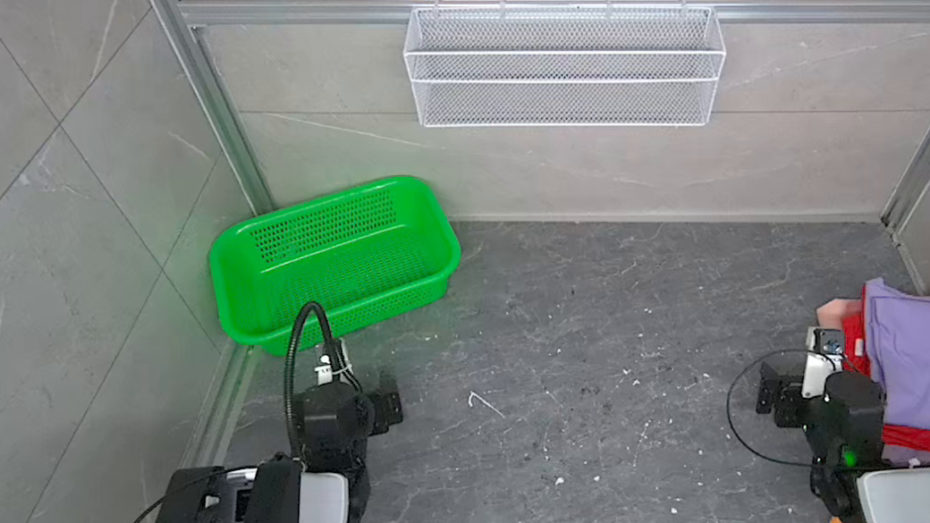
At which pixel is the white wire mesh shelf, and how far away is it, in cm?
(667, 82), 100.5 cm
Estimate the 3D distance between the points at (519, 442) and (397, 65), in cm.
55.1
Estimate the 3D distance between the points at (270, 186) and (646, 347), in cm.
74.0
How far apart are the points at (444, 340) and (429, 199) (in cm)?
28.2
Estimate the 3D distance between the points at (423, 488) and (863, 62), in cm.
92.4
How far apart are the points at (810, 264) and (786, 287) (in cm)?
7.8
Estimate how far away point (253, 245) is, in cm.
111.5
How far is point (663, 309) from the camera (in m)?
1.105
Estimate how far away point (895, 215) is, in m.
1.243
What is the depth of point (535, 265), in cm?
116.4
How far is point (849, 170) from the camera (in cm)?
118.1
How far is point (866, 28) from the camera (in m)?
0.976
